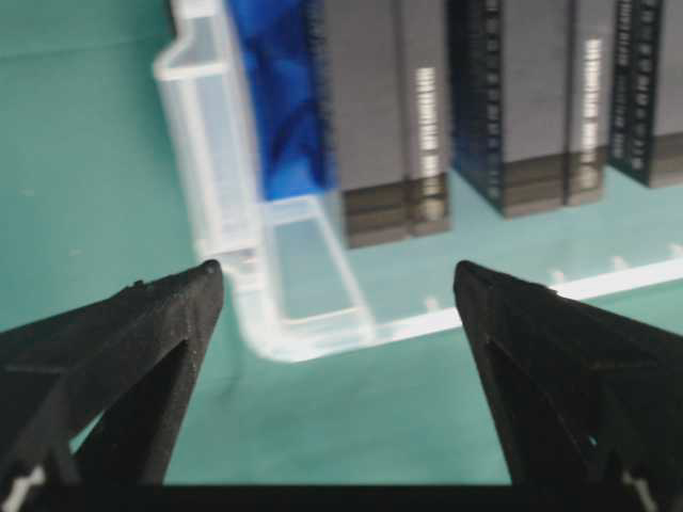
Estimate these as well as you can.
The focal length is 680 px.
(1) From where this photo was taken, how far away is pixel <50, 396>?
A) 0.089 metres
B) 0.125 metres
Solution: A
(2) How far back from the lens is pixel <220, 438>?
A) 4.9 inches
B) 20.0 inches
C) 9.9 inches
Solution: B
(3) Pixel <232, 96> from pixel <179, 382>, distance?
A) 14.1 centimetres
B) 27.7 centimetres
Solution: A
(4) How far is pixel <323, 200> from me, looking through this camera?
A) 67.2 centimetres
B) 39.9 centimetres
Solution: B
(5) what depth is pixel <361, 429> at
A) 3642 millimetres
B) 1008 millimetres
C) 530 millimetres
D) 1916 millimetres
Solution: C
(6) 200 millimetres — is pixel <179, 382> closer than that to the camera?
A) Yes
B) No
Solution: A
